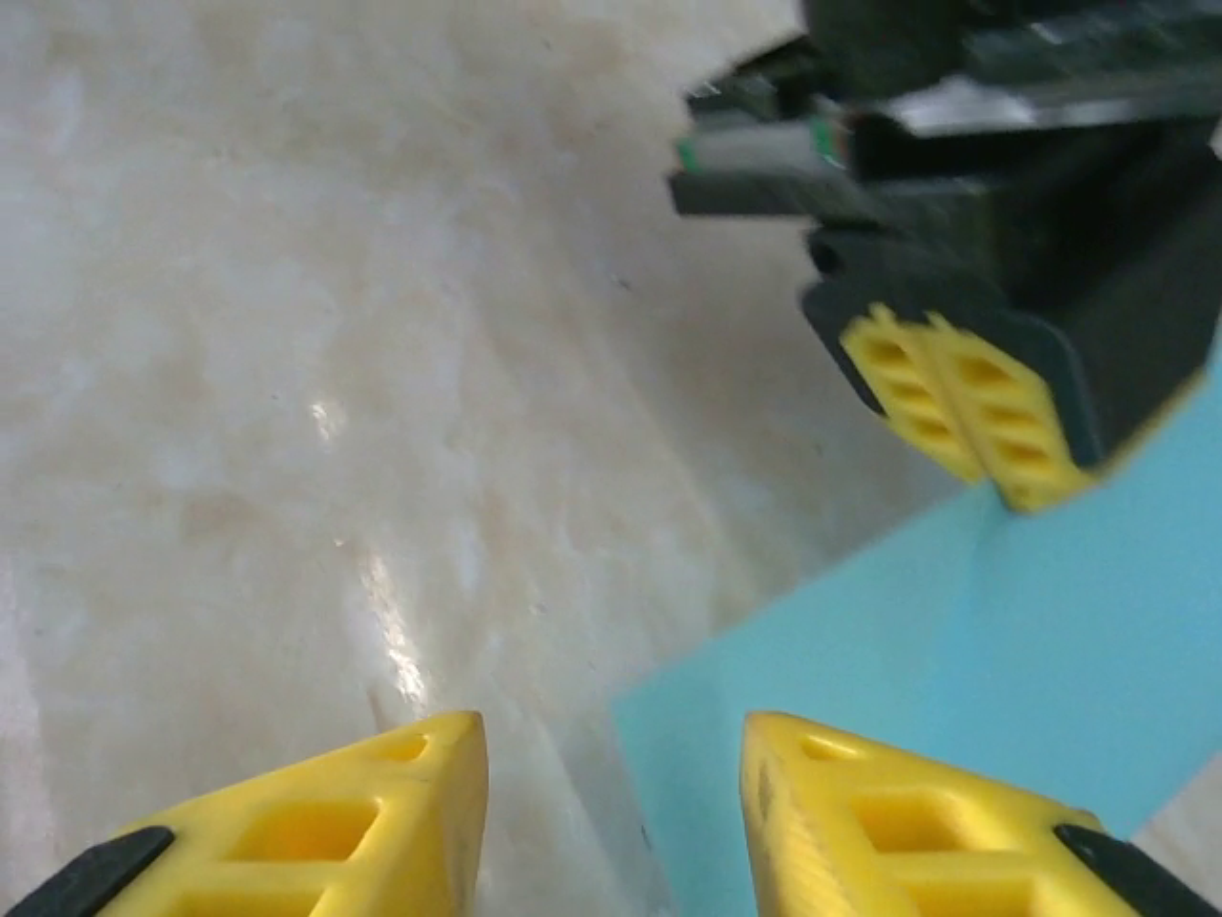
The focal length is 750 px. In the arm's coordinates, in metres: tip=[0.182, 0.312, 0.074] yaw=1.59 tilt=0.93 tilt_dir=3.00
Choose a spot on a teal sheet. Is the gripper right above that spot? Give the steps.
Teal sheet: pixel (978, 610)
Spot straight below the gripper: (547, 784)
Error right in the image ~ 0.089 m
Error up in the image ~ 0.033 m
Image right, in the arm's axes = (cos(yaw), sin(yaw)) = (cos(1.59), sin(1.59)) = (-0.019, 1.000)
Image up, in the arm's axes = (-sin(yaw), cos(yaw)) = (-1.000, -0.019)
Move = error right * image right + error up * image up = 0.089 * (-0.019, 1.000) + 0.033 * (-1.000, -0.019) = (-0.035, 0.088) m
Goal = tip + move = (0.182, 0.312) + (-0.035, 0.088) = (0.147, 0.400) m
Length of the move = sqrt((-0.035)**2 + 0.088**2) = 0.095 m
Lined up (within 0.02 m)? 0.095 >= 0.02, so no
